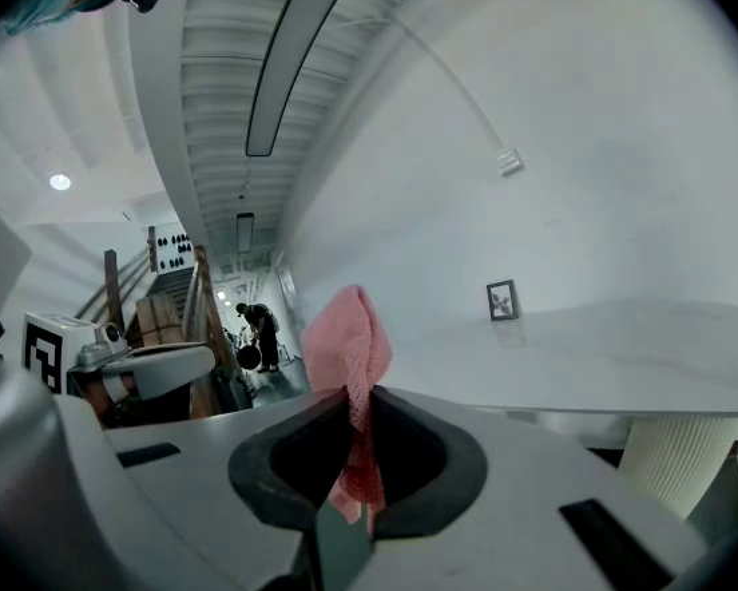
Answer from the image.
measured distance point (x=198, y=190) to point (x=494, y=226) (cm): 261
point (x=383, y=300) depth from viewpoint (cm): 139
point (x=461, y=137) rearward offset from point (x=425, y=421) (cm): 61
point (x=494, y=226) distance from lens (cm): 71
